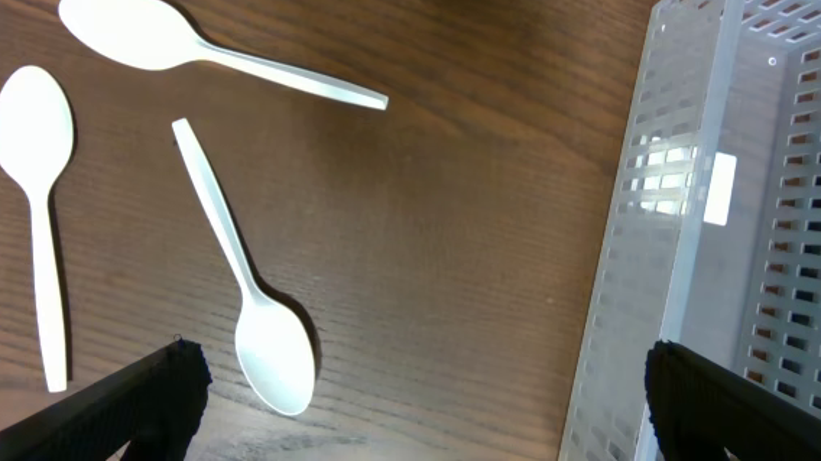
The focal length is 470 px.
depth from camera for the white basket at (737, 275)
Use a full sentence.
In camera coordinates, the white basket has a depth of 29.9 centimetres.
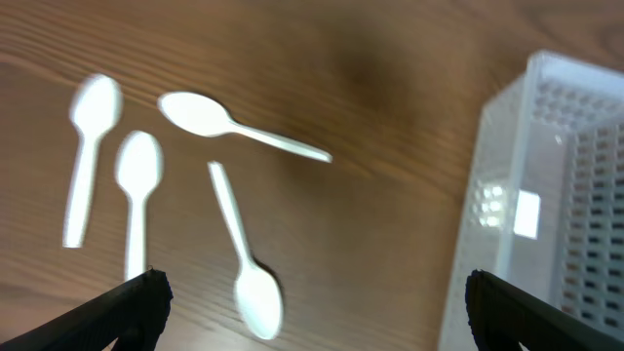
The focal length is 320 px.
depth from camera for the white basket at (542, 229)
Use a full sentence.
In camera coordinates, the white basket has a depth of 32.5 centimetres.
